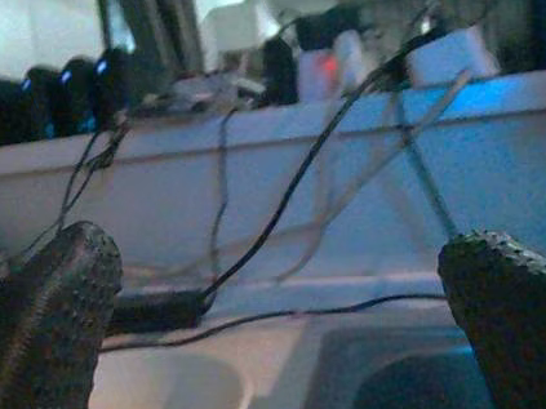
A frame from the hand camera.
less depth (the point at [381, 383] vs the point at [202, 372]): The point at [202, 372]
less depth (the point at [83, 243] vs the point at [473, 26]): The point at [83, 243]
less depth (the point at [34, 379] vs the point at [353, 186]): The point at [34, 379]
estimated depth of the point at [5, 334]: 6.3 centimetres
